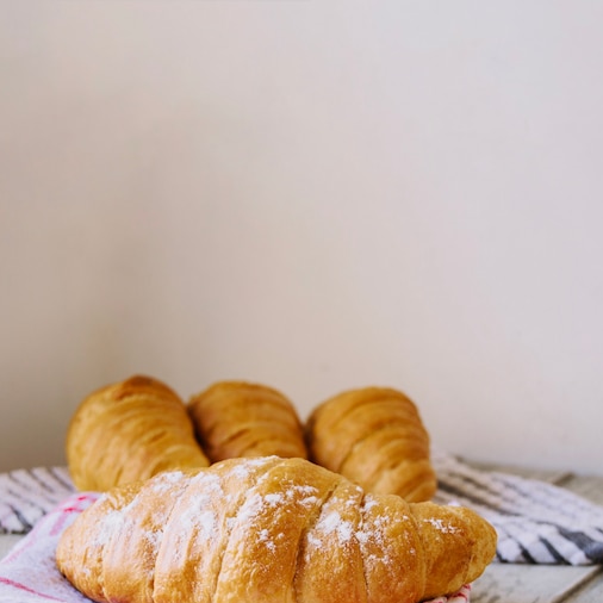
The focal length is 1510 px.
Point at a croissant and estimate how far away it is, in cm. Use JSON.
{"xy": [267, 546], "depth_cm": 53.8}
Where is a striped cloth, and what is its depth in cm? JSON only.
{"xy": [563, 522], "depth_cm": 73.6}
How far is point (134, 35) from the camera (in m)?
0.945
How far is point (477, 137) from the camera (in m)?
0.856
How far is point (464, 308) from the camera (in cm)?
89.1
